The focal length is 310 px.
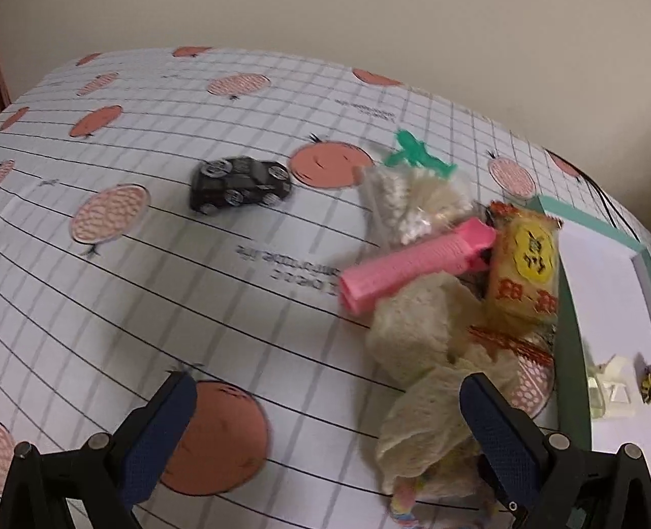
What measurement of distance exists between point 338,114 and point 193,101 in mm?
159

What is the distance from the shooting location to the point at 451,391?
114 millimetres

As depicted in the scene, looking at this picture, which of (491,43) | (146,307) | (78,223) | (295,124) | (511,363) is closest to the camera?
(511,363)

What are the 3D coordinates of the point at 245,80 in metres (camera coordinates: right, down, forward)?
(-0.096, -0.224, 0.321)

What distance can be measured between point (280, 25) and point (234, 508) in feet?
1.78

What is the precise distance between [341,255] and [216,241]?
0.270 ft

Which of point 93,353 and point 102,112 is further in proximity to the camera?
point 102,112

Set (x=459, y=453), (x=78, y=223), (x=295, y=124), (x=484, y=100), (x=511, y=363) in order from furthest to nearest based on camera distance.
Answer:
(x=484, y=100) > (x=295, y=124) > (x=78, y=223) > (x=511, y=363) > (x=459, y=453)

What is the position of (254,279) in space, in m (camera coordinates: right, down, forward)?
(-0.043, 0.009, 0.183)

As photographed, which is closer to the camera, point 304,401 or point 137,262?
point 304,401

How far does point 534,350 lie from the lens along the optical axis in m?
0.14

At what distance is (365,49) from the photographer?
1.208ft

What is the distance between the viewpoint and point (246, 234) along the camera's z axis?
0.20 meters

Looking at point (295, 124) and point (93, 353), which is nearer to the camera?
point (93, 353)

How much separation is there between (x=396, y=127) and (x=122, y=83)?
38.0 centimetres

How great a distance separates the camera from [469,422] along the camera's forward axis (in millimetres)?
92

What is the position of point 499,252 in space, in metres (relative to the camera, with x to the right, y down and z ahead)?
(0.103, -0.008, 0.165)

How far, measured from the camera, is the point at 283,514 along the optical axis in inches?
4.55

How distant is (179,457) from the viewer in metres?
0.12

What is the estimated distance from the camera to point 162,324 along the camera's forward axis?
16.0cm

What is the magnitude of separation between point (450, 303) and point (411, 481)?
0.305ft

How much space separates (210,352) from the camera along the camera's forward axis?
0.512 feet

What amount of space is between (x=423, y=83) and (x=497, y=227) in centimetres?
31.4
